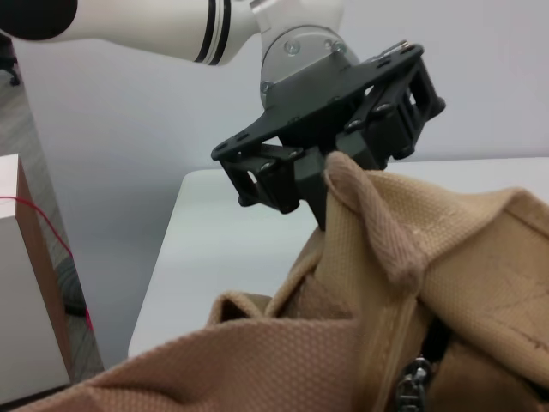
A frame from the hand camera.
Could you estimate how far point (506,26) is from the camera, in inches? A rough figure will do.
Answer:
About 29 in.
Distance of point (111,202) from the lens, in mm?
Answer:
Estimated at 845 mm.
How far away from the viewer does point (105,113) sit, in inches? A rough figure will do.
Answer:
About 30 in from the camera.
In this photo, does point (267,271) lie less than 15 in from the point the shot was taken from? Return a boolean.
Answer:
False
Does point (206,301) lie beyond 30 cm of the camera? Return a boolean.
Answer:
True
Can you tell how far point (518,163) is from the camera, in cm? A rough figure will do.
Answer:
The camera is 82 cm from point (518,163).
